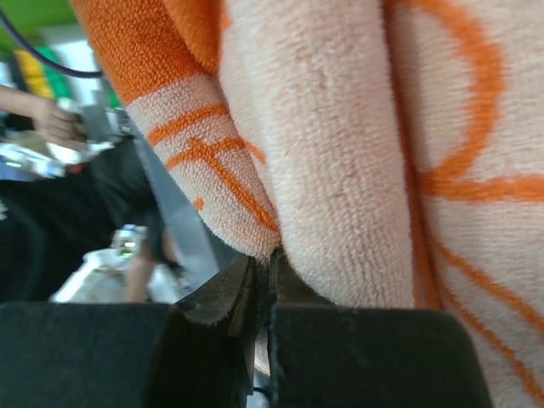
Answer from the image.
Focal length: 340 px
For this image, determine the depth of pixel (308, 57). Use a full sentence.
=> As far as I can tell, pixel (308, 57) is 2.7 inches from the camera.
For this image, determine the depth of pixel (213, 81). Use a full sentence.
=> As far as I can tell, pixel (213, 81) is 4.3 inches from the camera.
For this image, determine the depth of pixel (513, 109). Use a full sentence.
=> As far as I can tell, pixel (513, 109) is 2.5 inches from the camera.
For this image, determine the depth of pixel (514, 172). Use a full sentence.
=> As far as I can tell, pixel (514, 172) is 2.7 inches from the camera.
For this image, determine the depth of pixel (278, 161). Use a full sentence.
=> As far as I can tell, pixel (278, 161) is 3.2 inches from the camera.
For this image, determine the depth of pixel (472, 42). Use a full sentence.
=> As far as I can tell, pixel (472, 42) is 2.5 inches from the camera.
